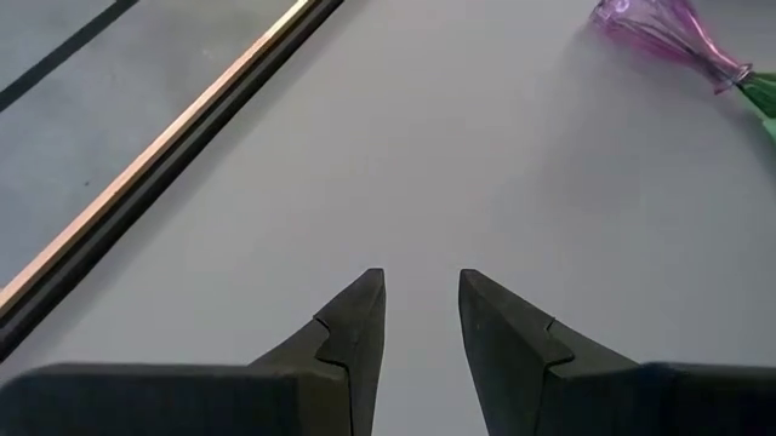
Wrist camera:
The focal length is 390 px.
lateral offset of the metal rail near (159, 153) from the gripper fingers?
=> 20.4 centimetres left.
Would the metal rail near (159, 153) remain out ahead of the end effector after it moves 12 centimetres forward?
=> Yes.
